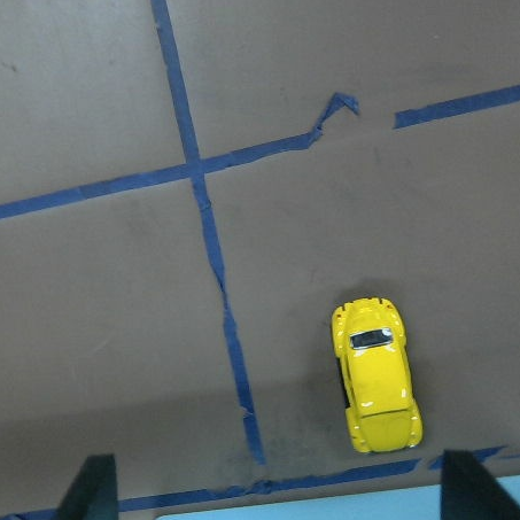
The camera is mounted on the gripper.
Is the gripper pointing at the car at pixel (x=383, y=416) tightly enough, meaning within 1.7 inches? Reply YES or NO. NO
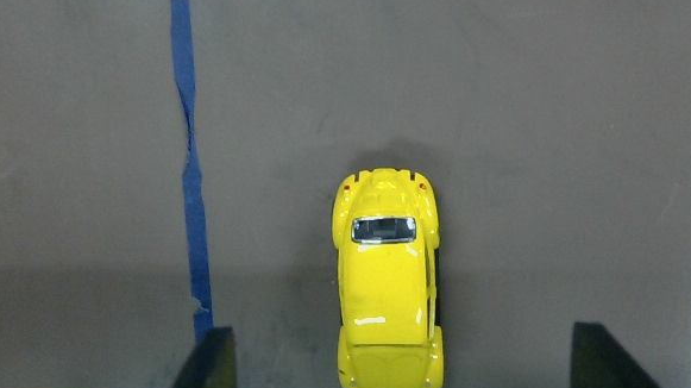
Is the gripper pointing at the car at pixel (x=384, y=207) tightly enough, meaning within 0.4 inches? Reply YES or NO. NO
